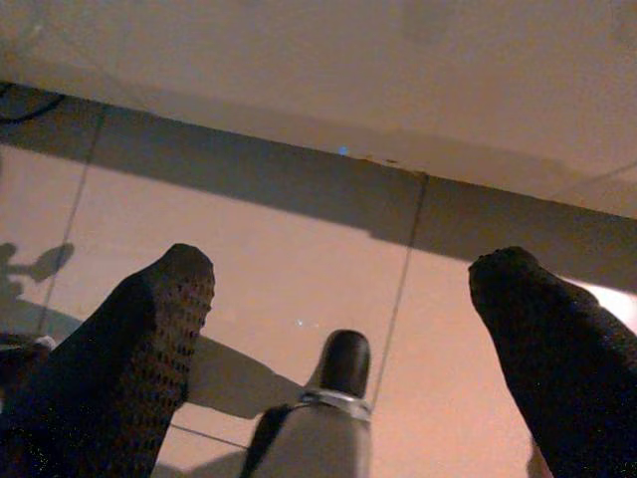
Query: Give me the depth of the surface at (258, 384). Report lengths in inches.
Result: 24.1 inches, roughly.
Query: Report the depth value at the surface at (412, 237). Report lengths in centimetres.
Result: It's about 62.2 centimetres away.
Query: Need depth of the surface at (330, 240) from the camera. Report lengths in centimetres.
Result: Close to 63.3 centimetres.
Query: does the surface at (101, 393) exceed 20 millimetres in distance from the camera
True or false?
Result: True
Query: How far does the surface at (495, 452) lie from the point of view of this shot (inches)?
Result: Roughly 22.6 inches.
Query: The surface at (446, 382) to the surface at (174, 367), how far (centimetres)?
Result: Somewhere around 59.3 centimetres.
